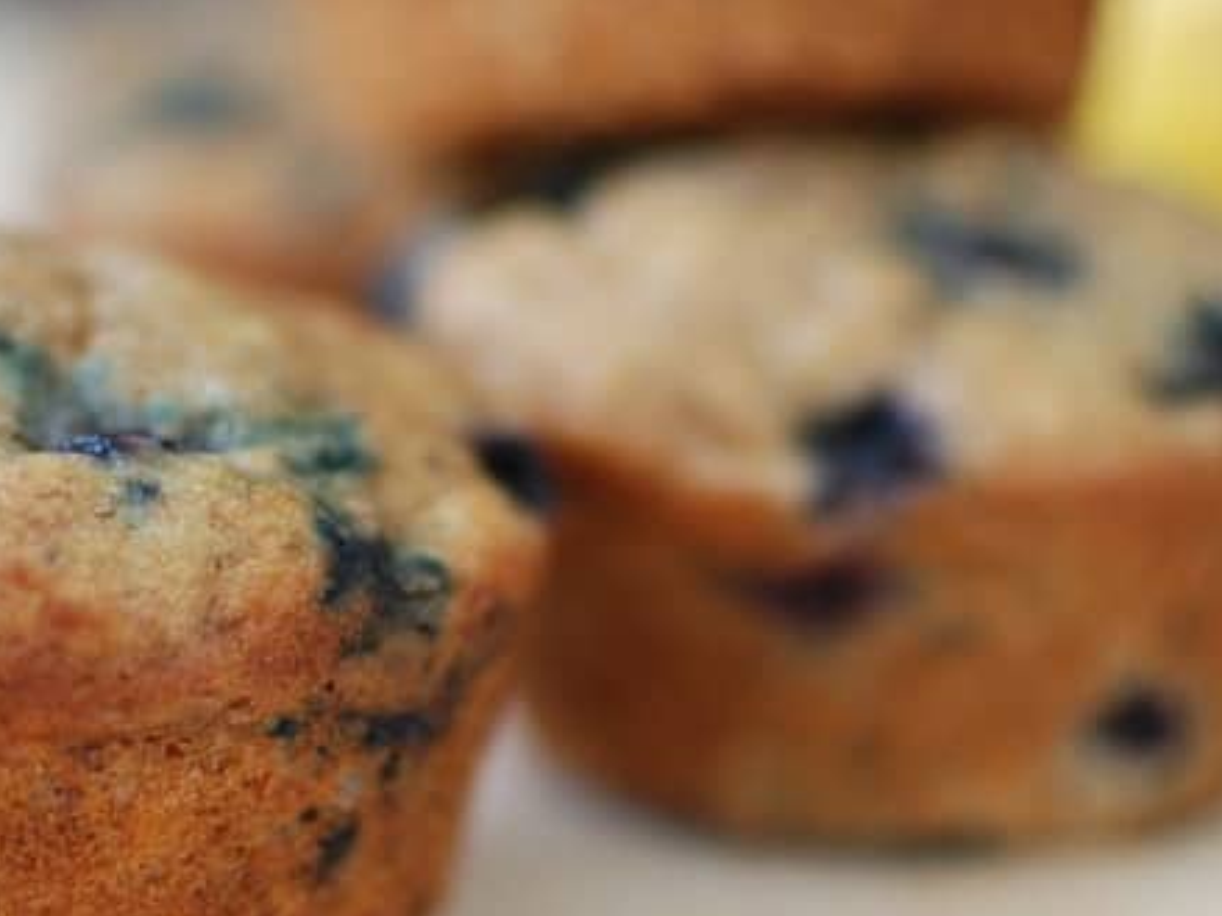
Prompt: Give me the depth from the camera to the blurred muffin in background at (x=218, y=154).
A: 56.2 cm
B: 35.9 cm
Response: B

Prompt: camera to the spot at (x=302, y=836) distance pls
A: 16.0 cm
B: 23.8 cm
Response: B

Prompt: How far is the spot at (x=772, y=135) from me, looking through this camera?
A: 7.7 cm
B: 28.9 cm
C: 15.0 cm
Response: B

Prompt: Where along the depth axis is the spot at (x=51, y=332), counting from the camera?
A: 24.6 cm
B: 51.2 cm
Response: A

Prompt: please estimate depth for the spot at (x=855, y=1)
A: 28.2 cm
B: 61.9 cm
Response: A

